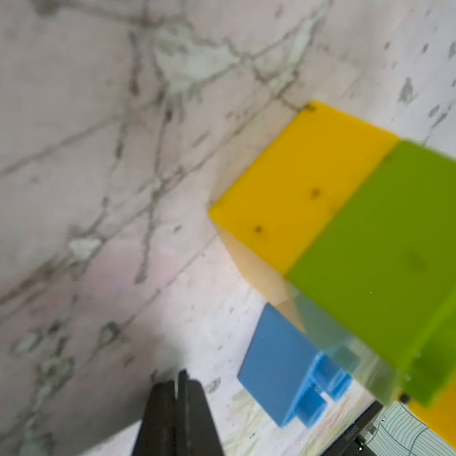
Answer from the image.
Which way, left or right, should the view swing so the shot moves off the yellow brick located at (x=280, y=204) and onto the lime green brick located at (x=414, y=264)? right
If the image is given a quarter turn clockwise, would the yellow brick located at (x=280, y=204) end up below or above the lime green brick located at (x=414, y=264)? above
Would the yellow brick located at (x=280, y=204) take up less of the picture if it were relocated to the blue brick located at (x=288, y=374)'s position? yes
